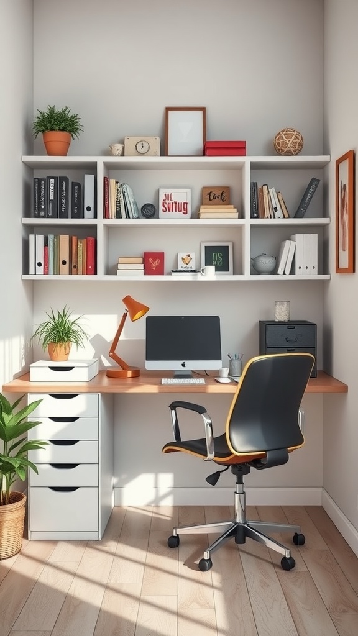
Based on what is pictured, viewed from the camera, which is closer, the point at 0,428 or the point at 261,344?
the point at 0,428

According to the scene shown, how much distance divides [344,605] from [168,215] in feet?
7.67

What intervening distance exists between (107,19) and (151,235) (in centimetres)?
137

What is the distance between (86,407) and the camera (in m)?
3.28

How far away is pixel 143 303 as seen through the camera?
12.8ft

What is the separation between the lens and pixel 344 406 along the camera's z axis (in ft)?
11.0

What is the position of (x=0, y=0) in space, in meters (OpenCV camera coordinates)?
(-0.92, -1.65, 3.21)

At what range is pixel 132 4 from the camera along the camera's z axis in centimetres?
384

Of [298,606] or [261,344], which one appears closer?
[298,606]

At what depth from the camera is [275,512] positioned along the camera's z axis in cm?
373

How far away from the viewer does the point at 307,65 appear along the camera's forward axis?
3.83 metres

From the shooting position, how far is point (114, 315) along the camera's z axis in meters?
3.89

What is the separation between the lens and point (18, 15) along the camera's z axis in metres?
3.53

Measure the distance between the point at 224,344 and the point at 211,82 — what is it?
5.38ft

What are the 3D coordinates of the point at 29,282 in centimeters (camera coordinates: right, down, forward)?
(-92, -22, 382)

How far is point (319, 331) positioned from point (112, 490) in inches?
64.3

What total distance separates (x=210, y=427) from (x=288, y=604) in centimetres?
82

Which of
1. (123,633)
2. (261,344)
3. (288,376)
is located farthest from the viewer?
(261,344)

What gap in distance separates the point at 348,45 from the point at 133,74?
1.33 m

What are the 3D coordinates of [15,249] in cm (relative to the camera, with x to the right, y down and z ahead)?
(-93, -39, 352)

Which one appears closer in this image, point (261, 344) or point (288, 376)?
point (288, 376)

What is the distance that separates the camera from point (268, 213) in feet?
11.9

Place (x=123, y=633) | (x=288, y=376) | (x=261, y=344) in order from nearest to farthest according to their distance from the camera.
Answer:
(x=123, y=633) → (x=288, y=376) → (x=261, y=344)
